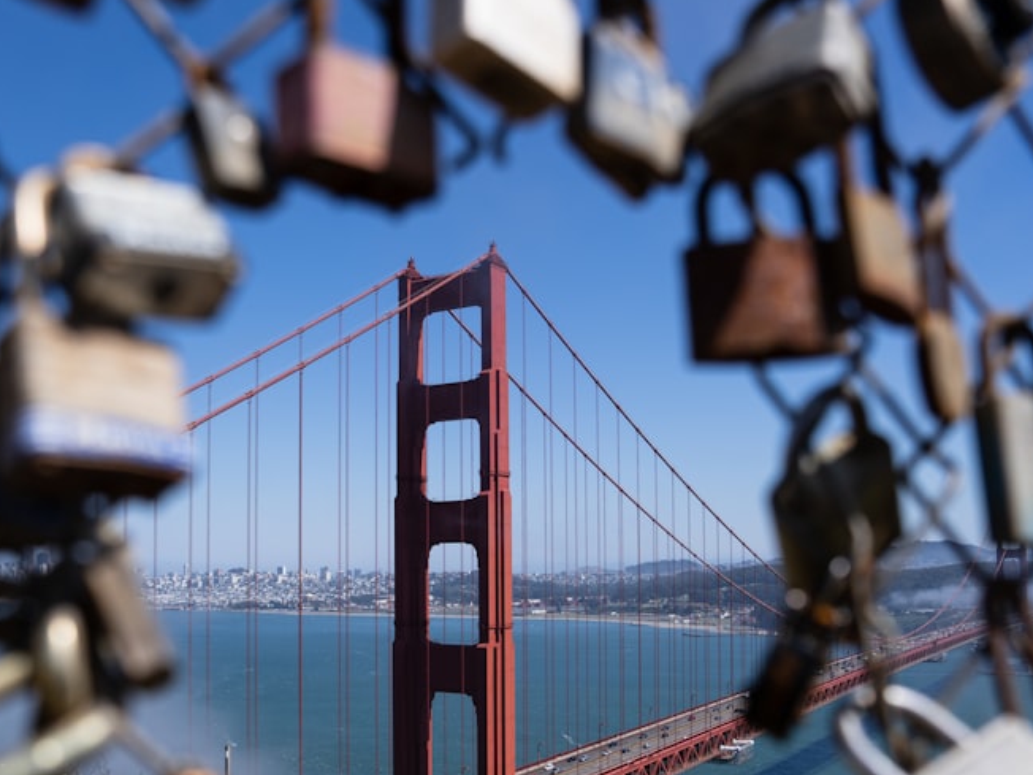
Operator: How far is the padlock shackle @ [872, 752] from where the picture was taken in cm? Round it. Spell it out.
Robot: twenty-eight centimetres
